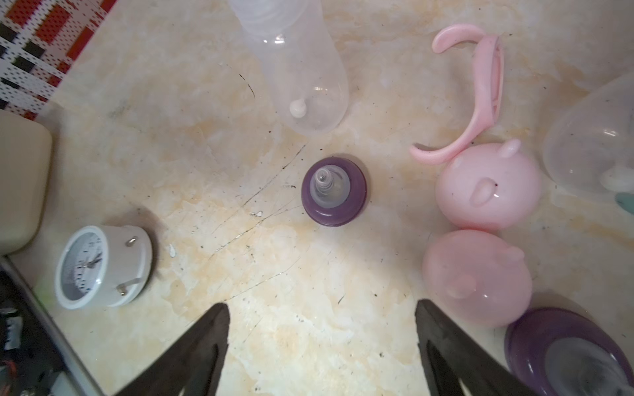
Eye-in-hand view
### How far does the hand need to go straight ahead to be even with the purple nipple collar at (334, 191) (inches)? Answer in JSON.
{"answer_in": 4.9}

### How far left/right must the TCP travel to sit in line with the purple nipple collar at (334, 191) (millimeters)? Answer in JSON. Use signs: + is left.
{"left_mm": -12}

